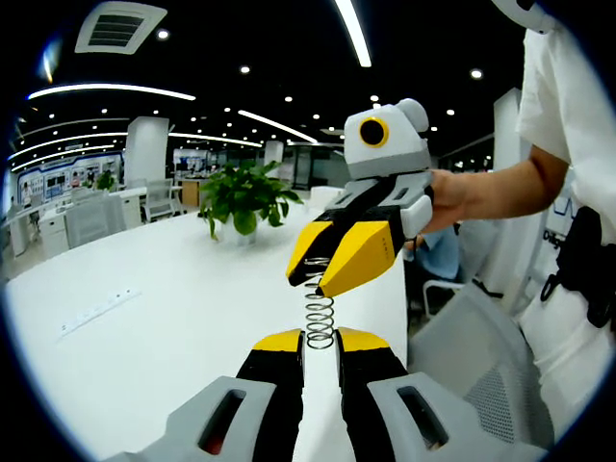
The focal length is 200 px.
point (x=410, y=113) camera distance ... 15.1 cm
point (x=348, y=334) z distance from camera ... 9.3 cm
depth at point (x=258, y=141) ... 563.9 cm
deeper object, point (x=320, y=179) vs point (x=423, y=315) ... Point (x=320, y=179)
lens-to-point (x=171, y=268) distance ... 47.9 cm
